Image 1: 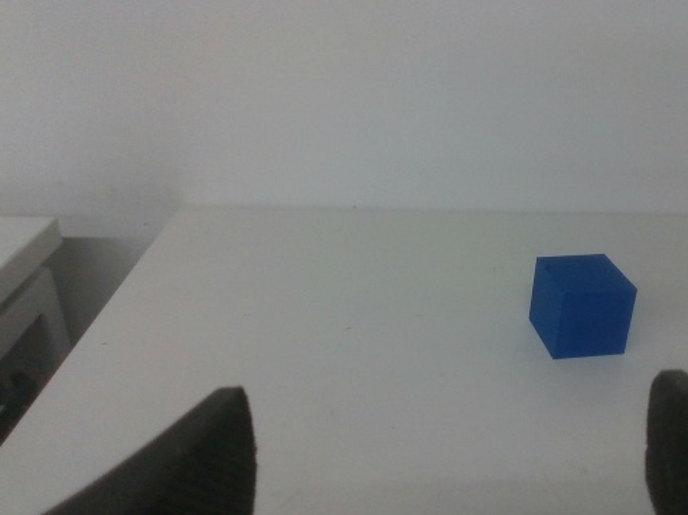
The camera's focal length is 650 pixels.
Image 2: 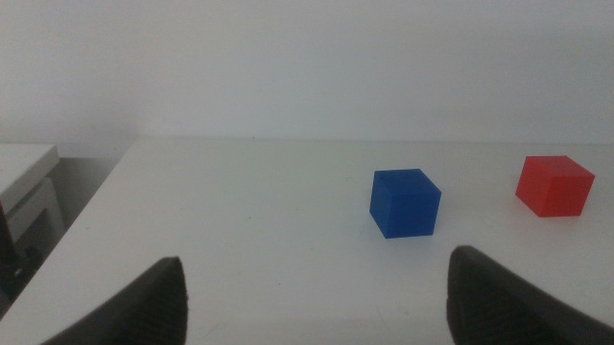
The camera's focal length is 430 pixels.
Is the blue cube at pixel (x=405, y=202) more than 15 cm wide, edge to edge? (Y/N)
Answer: N
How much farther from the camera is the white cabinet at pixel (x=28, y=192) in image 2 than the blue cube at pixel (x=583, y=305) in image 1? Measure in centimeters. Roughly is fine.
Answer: 15 cm
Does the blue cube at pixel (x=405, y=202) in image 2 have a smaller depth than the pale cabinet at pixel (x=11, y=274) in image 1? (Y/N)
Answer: Y
